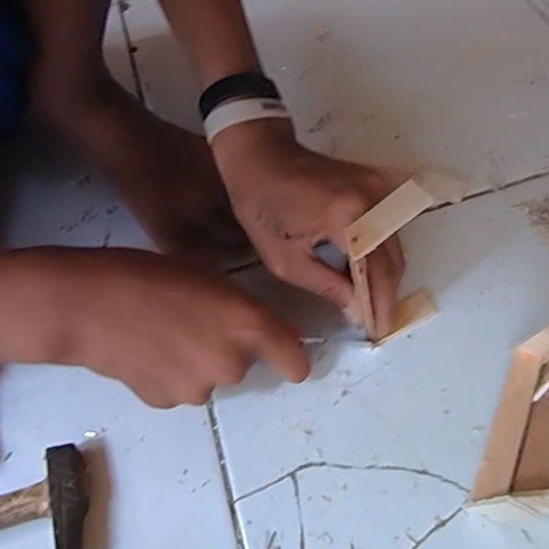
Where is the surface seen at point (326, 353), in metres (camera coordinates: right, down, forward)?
(0.035, 0.052, 0.345)

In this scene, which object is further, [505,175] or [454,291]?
[505,175]

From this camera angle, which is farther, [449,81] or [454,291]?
[449,81]

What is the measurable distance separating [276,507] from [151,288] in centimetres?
14.0

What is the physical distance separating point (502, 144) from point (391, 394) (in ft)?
0.766

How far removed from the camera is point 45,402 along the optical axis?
14.10 inches

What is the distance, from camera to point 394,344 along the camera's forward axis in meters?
0.339

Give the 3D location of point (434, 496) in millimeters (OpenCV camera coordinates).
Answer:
(89, 124, 284)

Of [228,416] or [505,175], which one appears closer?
[228,416]

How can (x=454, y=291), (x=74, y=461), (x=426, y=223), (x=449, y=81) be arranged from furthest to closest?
(x=449, y=81), (x=426, y=223), (x=454, y=291), (x=74, y=461)

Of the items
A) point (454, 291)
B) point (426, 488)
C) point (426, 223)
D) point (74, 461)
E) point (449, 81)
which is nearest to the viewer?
point (426, 488)

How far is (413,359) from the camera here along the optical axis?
13.00 inches

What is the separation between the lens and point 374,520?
0.933 feet

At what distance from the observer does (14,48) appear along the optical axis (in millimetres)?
347

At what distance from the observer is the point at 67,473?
0.312 metres

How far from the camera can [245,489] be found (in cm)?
30.7

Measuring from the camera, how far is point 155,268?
11.21 inches

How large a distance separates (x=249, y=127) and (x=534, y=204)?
217mm

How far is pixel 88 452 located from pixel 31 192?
236mm

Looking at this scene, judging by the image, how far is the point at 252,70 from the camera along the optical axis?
1.133ft

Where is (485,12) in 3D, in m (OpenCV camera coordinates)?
(0.218, -0.270, 0.542)

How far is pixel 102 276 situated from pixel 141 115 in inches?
7.83

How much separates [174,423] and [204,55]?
22.7 centimetres
